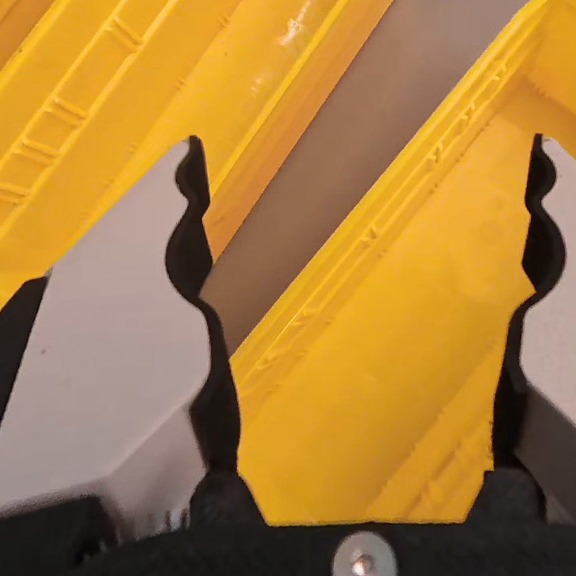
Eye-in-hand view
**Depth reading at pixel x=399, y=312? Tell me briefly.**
Looking through the camera, pixel x=399, y=312 is about 30.7 centimetres away.

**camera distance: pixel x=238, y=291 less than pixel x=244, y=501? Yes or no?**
No

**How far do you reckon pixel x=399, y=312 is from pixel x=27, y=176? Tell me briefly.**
As the crow flies, pixel x=399, y=312 to pixel x=27, y=176 is 19.9 centimetres.

